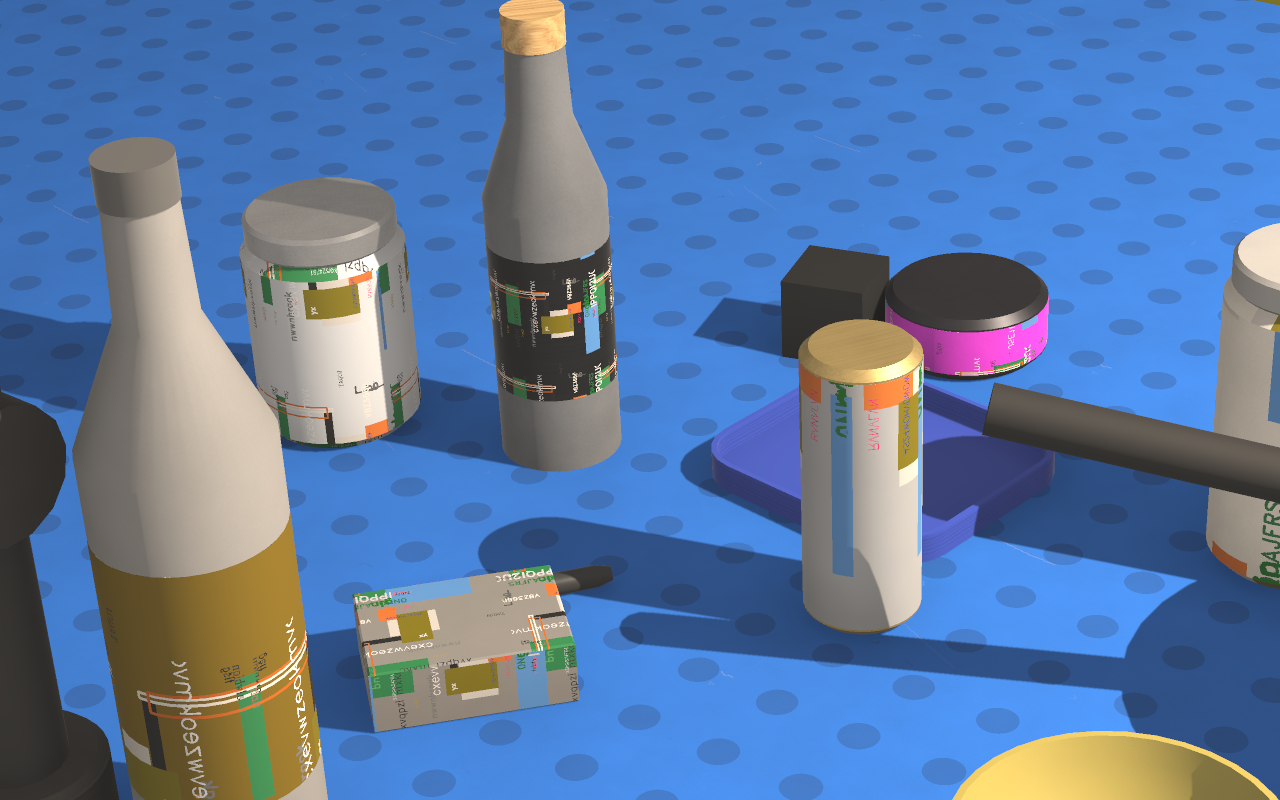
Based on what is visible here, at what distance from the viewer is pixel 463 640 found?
3.698ft

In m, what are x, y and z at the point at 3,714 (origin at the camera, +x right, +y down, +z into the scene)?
(-0.247, 0.122, 1.026)

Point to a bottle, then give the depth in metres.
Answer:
(188, 521), 0.950 metres

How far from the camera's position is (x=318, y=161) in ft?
5.379

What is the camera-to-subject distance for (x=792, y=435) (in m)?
1.317

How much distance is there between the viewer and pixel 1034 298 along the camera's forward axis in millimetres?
1363

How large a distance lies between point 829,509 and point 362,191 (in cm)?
32.3

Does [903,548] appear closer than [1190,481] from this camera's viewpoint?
No

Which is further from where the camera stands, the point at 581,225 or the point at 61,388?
the point at 61,388

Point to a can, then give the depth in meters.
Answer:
[861,475], 1.124 meters

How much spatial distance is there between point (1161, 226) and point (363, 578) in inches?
21.30

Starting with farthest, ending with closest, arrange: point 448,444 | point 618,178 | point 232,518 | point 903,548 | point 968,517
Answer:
point 618,178 > point 448,444 > point 968,517 > point 903,548 > point 232,518

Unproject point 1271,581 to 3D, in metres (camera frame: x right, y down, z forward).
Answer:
(0.282, 0.081, 1.179)

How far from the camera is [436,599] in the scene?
3.790 ft

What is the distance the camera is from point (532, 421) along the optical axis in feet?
4.238

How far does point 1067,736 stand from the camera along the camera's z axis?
1034mm

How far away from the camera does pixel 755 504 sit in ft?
4.160

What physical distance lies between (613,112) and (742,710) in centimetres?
64.5

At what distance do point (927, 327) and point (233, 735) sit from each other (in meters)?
0.492
